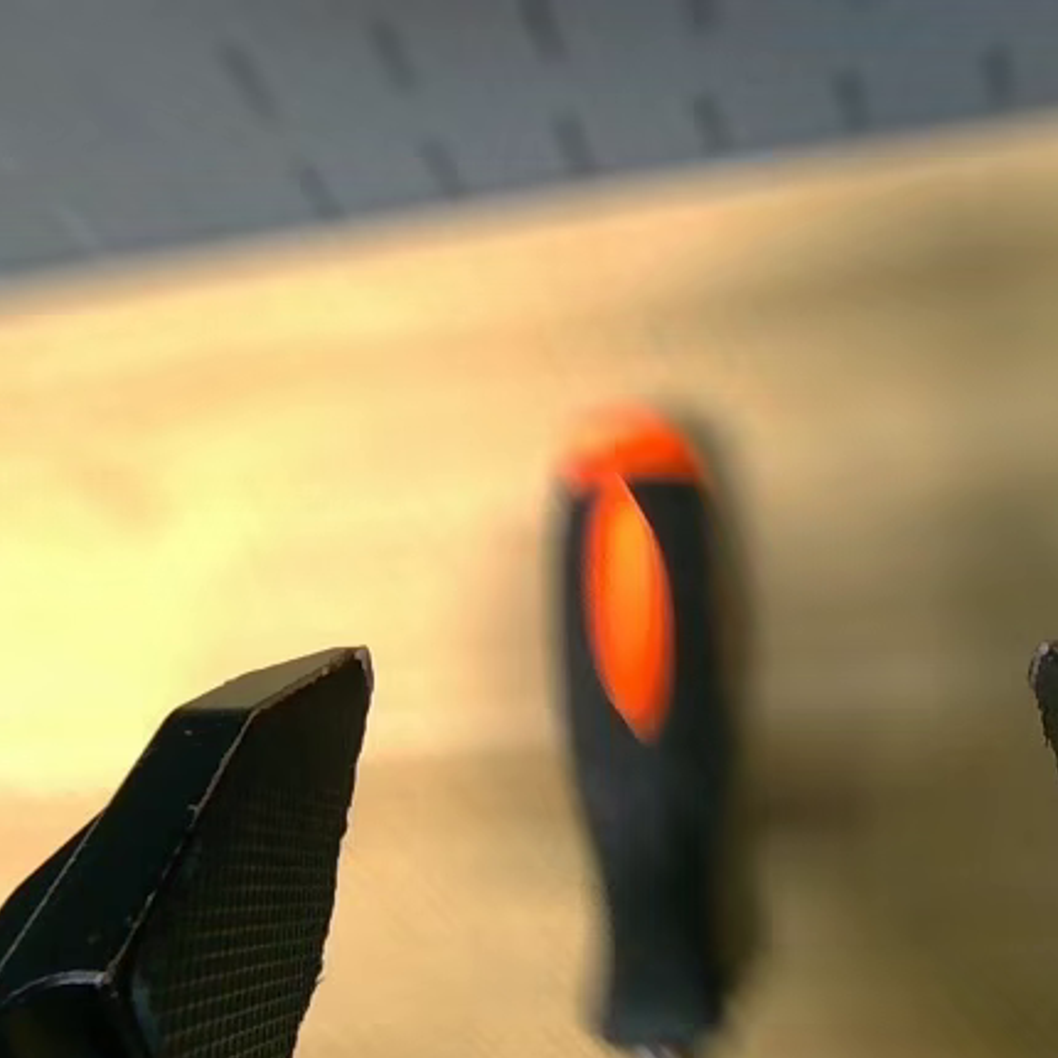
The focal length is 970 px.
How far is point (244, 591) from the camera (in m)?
0.173
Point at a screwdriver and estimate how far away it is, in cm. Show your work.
Pixel: (640, 567)
Edges: (578, 799), (728, 790)
Apparent span = √((728 − 578)² + (799 − 790)²) = 150 px
Physical span ≈ 2.1 cm
Depth = focal length × physical span / apparent span = 970 × 2.1 / 150 = 13.6 cm
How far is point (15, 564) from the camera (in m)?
0.186
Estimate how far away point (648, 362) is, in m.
0.175
